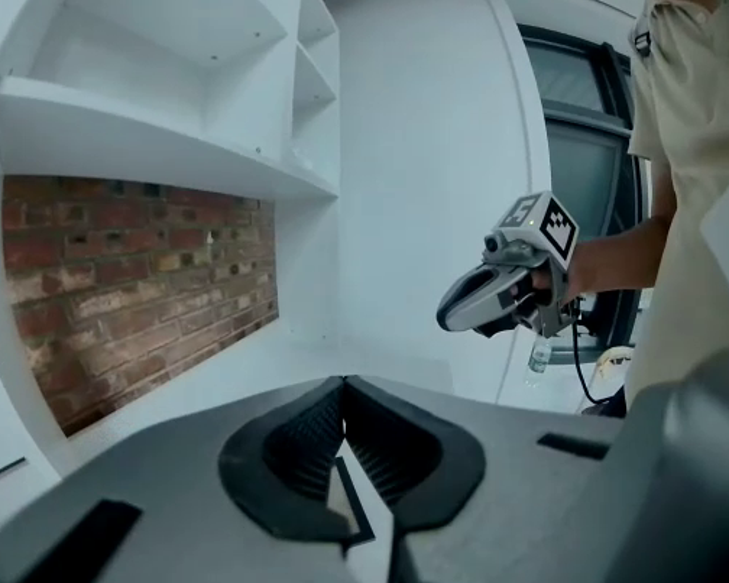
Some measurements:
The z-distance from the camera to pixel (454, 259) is 90.6 centimeters.
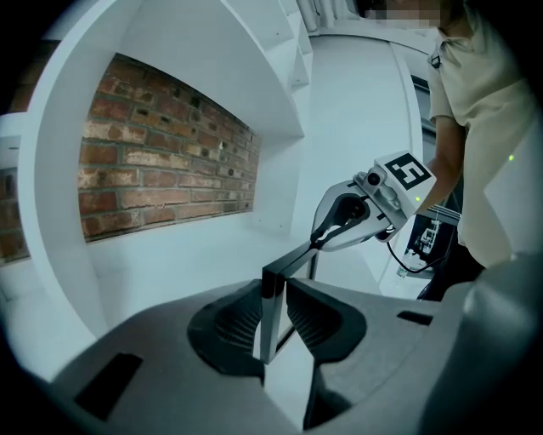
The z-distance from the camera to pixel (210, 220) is 46.9 centimeters.
